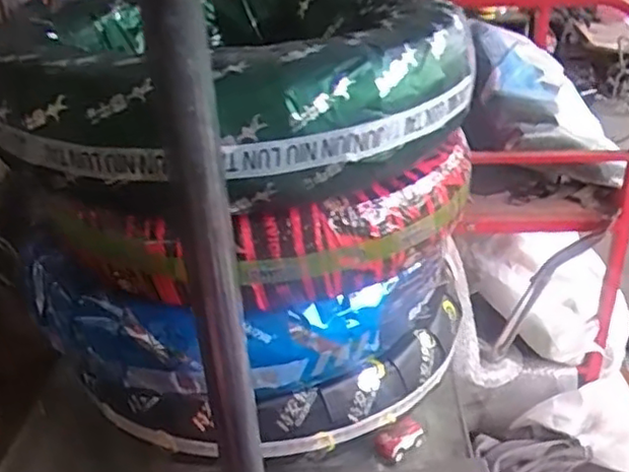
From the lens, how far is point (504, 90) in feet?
3.297

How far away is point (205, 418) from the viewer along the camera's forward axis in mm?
574

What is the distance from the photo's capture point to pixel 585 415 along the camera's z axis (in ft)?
3.576

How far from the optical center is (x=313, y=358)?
53.7cm

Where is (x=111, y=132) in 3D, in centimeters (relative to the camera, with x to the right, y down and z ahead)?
(-13.1, -6.6, 45.0)

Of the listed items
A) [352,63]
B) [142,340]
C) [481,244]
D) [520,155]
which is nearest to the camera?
[352,63]

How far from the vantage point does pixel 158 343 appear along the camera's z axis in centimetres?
53.4

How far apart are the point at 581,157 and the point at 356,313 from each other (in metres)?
0.530

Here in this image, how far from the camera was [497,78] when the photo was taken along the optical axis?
1039 mm

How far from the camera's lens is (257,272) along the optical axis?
19.24 inches

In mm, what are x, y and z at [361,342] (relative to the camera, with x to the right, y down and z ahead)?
(39, 88, 549)

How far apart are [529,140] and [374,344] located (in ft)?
1.636

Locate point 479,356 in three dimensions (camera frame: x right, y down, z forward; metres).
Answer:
(0.250, 0.182, 0.999)

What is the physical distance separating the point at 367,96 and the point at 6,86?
255mm

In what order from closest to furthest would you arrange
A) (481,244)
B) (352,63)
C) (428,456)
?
1. (352,63)
2. (428,456)
3. (481,244)

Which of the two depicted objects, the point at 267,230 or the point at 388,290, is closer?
the point at 267,230

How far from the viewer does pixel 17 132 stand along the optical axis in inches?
19.00

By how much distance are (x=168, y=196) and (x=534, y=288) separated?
67.8 centimetres

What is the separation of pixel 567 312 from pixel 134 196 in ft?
2.708

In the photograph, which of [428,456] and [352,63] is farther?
[428,456]

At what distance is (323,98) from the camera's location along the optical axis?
1.437 ft

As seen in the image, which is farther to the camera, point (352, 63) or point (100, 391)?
point (100, 391)

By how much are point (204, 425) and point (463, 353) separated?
20.21 inches
